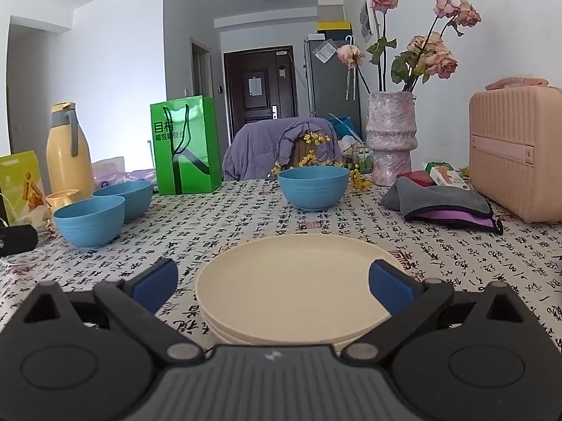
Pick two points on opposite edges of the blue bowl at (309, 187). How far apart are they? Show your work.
Real size ≈ 12.5 cm
Opposite edges: (281, 188), (345, 188)
Size in the image = 345 − 281 = 64 px
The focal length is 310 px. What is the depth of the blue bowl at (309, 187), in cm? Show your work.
Depth = focal length × real size / size in the image = 310 × 12.5 / 64 = 60.5 cm
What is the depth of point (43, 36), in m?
2.803
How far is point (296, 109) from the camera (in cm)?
494.2
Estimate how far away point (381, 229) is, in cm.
47.1
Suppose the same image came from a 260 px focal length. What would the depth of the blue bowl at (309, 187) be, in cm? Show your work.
Depth = focal length × real size / size in the image = 260 × 12.5 / 64 = 50.8 cm
